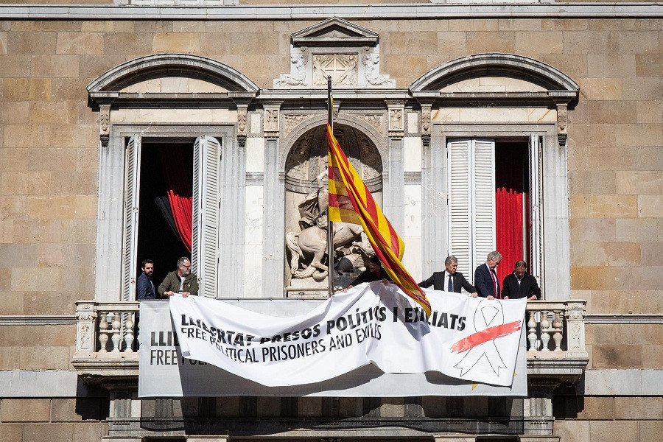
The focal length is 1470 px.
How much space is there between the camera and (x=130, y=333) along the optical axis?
22.6m

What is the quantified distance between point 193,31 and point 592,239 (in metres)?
7.48

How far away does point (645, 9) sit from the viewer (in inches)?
966

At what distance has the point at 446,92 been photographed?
2434 cm

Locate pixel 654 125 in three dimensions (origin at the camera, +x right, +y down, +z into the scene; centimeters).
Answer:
(532, -157, 2422)

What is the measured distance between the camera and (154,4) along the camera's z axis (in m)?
24.9

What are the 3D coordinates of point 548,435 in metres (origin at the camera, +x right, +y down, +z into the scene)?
(3.31, 3.27, 22.44)

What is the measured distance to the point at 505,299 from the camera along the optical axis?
2245 cm

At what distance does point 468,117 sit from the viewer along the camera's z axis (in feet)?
80.0

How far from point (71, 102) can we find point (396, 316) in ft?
21.9

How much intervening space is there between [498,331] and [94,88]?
780 centimetres

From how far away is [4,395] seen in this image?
23391 millimetres

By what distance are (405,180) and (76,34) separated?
239 inches

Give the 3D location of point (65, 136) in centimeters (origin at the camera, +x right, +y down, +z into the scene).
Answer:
(-441, -140, 2436)

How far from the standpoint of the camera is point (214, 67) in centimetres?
2434

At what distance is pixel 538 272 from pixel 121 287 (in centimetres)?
677

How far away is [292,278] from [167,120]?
3342 millimetres

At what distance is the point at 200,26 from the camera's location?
24.7m
